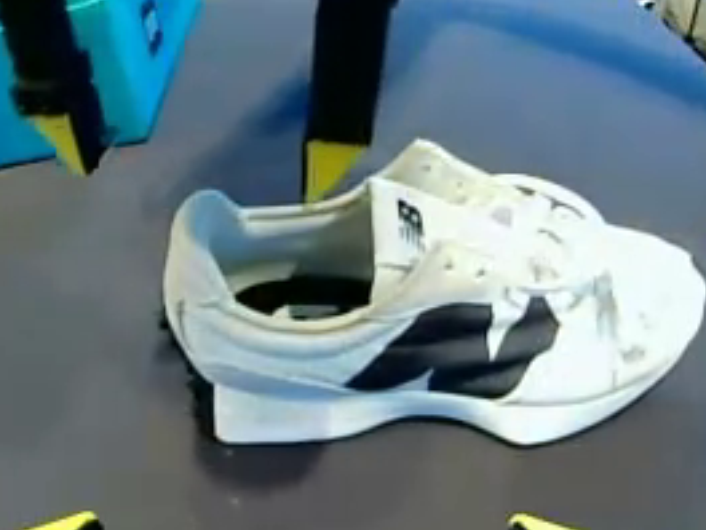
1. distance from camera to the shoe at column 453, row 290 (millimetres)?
approximately 219 mm
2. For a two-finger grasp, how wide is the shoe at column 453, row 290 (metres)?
approximately 0.127 m
